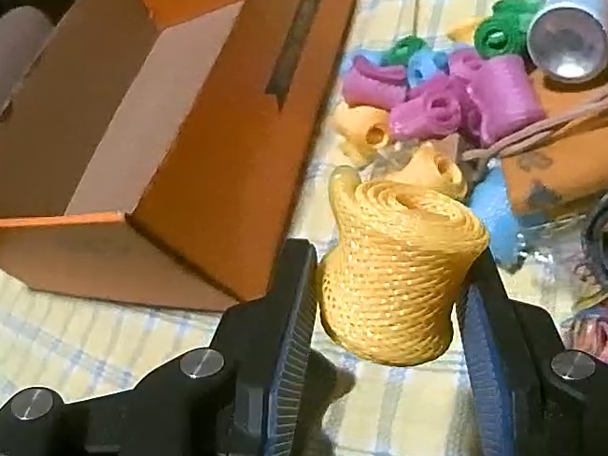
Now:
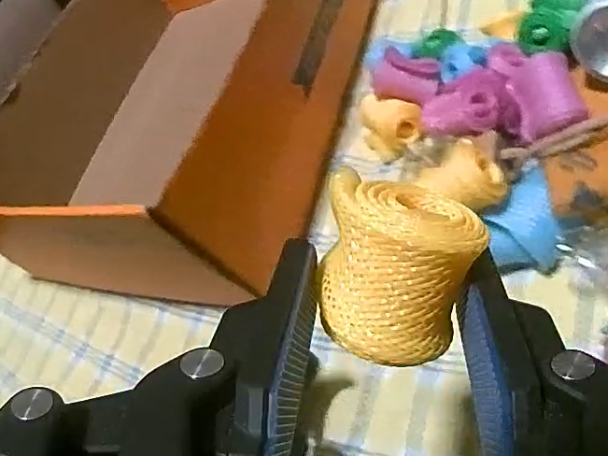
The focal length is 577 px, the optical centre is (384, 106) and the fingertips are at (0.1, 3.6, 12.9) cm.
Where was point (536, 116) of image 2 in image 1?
[494, 118]
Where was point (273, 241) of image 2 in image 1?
[251, 247]
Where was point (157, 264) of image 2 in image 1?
[147, 272]
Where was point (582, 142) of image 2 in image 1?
[538, 141]
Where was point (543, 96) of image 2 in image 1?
[500, 98]
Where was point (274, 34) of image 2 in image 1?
[246, 47]
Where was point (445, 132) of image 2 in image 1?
[411, 136]
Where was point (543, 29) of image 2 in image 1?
[499, 33]
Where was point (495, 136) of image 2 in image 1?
[458, 139]
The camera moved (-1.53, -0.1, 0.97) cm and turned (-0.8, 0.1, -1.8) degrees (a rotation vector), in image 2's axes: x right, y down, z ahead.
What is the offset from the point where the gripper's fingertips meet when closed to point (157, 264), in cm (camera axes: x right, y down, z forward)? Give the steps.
Match in image 1: (147, 272)
Lens distortion: too large to triangulate
Depth by eye ≈ 23.9 cm
Right of the camera ≈ -10.2 cm
Down from the camera ≈ 7.2 cm
Offset = (right, down, depth) − fingertips = (-10.2, 7.2, 23.9) − (0.1, 3.6, 12.9) = (-10.3, 3.6, 11.0) cm
Is that point where the fingertips would close? no
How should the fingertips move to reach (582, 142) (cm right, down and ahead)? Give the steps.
Match in image 1: (538, 141)
Lens distortion: too large to triangulate
Depth by eye ≈ 20.7 cm
Right of the camera ≈ 7.4 cm
Down from the camera ≈ 1.4 cm
Offset = (right, down, depth) − fingertips = (7.4, 1.4, 20.7) − (0.1, 3.6, 12.9) = (7.3, -2.2, 7.8) cm
Is that point where the fingertips would close? no
